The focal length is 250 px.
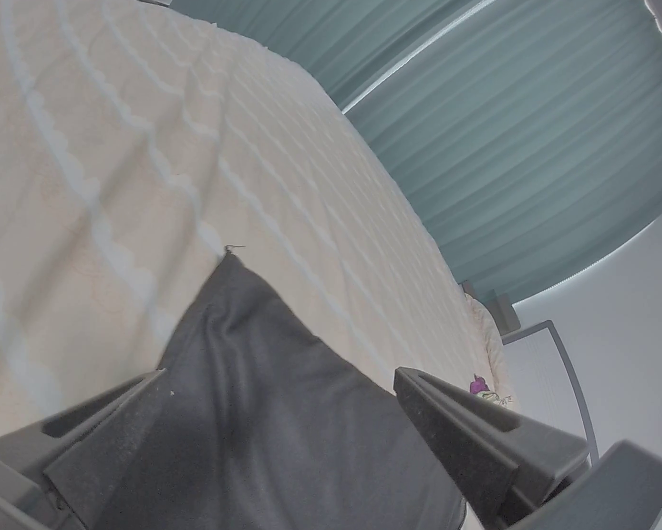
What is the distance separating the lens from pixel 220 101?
0.882 feet

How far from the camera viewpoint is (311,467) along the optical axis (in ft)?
0.520

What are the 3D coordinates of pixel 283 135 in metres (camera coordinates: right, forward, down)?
(-0.075, 0.389, -0.224)

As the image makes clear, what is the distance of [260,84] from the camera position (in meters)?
0.436

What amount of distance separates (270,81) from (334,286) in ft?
1.733

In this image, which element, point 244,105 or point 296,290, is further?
point 244,105

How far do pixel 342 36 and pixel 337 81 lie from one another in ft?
0.897

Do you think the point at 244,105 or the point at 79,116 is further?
the point at 244,105

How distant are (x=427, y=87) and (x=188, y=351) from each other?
1.594 metres

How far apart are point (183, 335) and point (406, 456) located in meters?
0.304

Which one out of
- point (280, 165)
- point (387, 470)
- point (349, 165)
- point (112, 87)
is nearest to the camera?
point (112, 87)

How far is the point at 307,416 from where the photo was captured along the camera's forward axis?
179mm

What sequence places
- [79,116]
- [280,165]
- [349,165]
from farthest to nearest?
[349,165]
[280,165]
[79,116]

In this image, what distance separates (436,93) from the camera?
3.867 ft

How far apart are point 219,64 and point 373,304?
0.485m

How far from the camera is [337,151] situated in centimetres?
60.3

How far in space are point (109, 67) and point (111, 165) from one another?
15.8cm

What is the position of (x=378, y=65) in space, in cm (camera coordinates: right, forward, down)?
(31.7, 115.8, -109.6)

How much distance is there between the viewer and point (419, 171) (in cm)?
144.3

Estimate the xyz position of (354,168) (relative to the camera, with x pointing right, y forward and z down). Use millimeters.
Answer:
(68, 653, -261)

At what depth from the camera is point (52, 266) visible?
78 mm

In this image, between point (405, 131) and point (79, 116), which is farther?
point (405, 131)

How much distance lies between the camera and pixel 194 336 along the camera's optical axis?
0.433 feet
